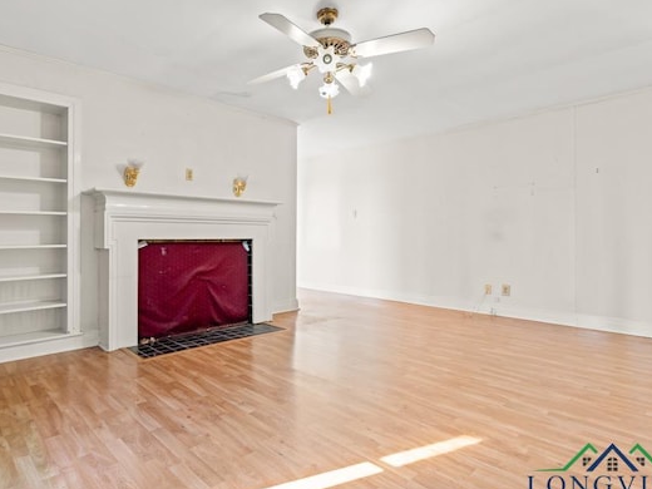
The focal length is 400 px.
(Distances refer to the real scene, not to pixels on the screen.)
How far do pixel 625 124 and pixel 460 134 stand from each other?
1770 mm

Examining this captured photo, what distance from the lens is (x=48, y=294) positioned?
332 cm

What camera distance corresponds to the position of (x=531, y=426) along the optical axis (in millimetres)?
2144

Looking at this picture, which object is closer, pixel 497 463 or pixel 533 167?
pixel 497 463

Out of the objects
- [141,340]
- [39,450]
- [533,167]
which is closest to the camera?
[39,450]

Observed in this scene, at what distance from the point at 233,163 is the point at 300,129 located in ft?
4.84

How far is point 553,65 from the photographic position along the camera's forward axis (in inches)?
143

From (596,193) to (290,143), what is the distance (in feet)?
11.5

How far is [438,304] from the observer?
574cm

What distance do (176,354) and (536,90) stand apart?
4296 mm

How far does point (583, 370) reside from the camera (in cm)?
307

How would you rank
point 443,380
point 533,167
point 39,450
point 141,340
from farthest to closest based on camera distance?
point 533,167 > point 141,340 > point 443,380 > point 39,450

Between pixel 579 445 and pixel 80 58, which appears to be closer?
pixel 579 445

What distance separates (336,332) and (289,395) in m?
1.68

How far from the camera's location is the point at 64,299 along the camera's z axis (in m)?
3.32

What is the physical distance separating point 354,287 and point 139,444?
16.9 feet

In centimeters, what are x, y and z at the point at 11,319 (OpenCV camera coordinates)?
(-259, 61, 312)

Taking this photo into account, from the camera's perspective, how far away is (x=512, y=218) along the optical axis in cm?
513

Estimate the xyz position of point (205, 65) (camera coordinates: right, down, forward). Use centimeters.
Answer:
(-107, -157, 344)

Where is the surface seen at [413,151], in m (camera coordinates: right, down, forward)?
(1.28, -1.39, 6.08)

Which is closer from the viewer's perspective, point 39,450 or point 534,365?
point 39,450

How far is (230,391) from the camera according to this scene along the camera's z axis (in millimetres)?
2492

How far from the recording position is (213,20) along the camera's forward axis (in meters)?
2.71
